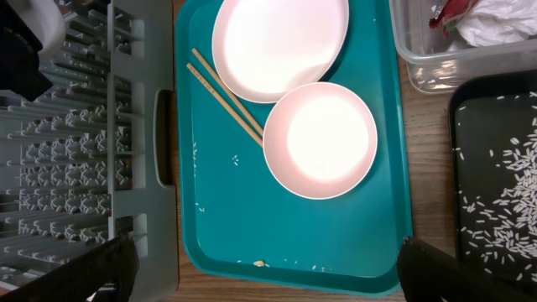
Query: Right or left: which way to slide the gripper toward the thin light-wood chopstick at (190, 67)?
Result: Left
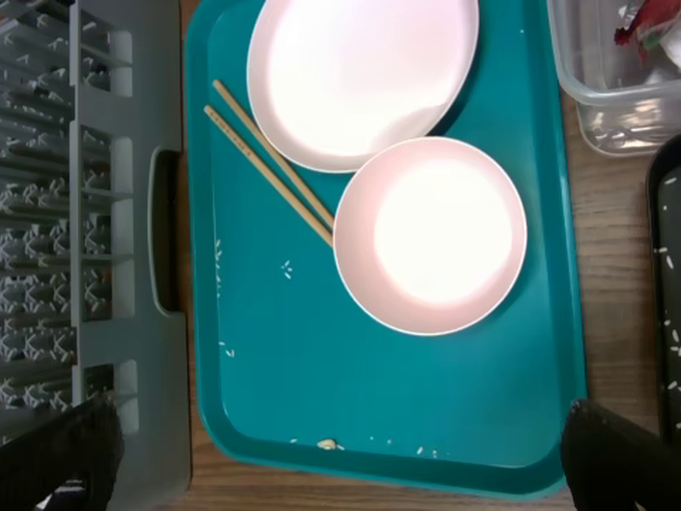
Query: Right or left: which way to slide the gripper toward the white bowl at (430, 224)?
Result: Right
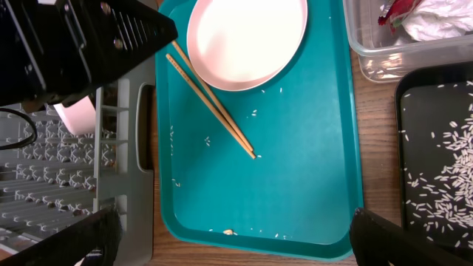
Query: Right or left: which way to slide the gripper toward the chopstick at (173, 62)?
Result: Left
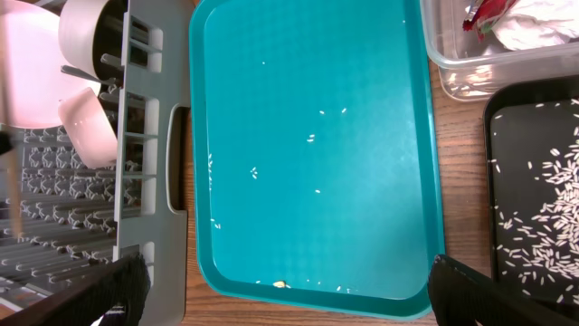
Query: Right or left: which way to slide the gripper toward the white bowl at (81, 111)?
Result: Left
